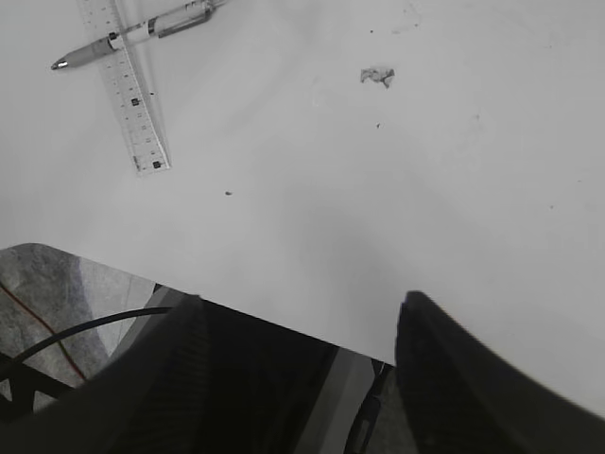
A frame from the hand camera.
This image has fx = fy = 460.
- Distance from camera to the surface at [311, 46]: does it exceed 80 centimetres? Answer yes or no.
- No.
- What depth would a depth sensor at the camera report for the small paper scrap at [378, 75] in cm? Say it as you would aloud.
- Thirty-three centimetres.
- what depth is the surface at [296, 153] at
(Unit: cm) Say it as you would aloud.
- Thirty-five centimetres.
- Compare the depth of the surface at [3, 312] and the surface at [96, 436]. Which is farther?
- The surface at [3, 312].
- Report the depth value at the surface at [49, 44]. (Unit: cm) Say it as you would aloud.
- Thirty-seven centimetres.
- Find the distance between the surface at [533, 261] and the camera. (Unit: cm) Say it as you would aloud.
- Thirty-three centimetres.
